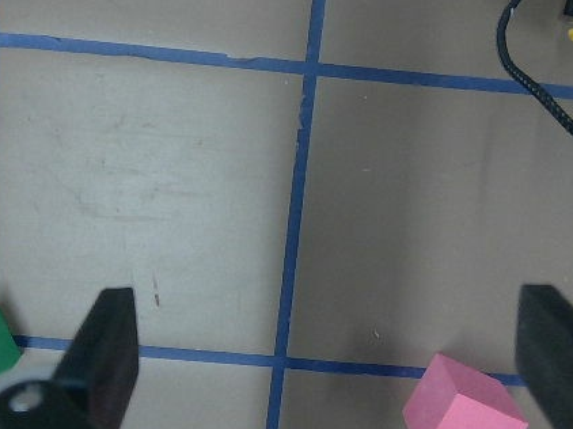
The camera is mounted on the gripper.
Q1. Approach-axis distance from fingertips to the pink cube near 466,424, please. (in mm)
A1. about 266 mm

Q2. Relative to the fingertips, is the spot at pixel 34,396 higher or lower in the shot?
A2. lower

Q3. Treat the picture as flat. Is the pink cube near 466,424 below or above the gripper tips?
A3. below

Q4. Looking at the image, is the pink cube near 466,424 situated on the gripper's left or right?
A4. right

